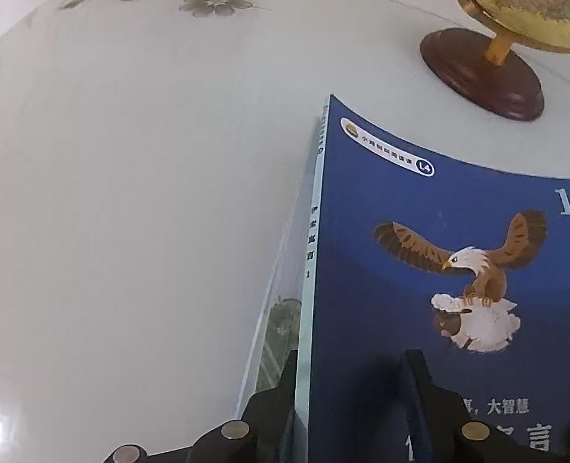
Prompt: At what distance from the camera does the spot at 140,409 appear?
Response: 14.0 cm

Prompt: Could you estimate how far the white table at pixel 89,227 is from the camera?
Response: 18.5 cm

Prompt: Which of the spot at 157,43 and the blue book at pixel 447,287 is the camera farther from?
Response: the spot at 157,43

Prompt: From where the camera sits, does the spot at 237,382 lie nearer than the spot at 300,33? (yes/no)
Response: yes

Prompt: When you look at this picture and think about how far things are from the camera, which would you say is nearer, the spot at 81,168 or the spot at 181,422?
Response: the spot at 181,422

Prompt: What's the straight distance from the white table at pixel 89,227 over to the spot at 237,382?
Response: 11.7 cm

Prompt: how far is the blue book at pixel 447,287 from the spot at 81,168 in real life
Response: 21.9 cm

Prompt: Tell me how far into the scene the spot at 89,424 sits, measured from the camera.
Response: 13.3 cm

